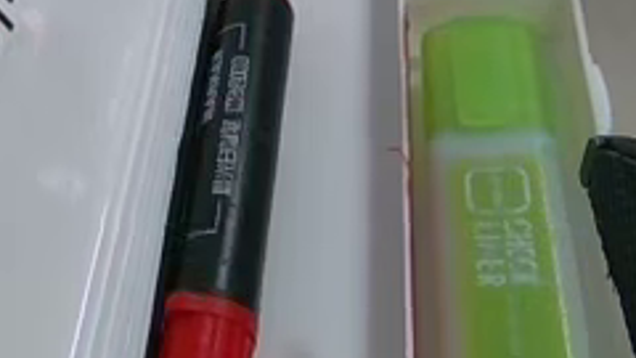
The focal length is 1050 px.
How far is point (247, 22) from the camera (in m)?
0.251
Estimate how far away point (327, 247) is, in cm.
21.9
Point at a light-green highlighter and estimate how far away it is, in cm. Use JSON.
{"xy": [504, 282], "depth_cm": 19.8}
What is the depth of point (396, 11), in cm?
26.4
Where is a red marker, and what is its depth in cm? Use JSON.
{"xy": [218, 255], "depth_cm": 20.5}
